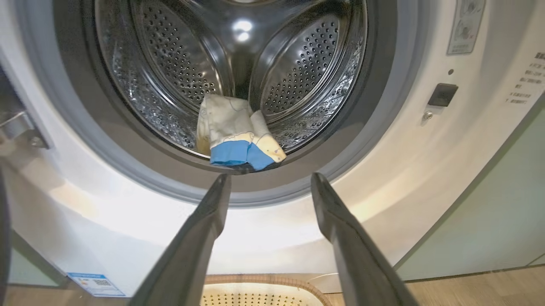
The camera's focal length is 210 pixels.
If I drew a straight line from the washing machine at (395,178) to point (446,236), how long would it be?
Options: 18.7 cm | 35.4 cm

18.7 cm

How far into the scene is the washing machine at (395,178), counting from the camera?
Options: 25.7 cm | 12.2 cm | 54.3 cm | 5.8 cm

25.7 cm

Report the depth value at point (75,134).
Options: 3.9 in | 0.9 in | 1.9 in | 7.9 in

7.9 in

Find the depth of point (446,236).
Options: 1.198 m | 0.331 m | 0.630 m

0.331 m

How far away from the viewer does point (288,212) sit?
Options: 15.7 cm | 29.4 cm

29.4 cm

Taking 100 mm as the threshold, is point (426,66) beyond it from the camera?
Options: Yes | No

Yes

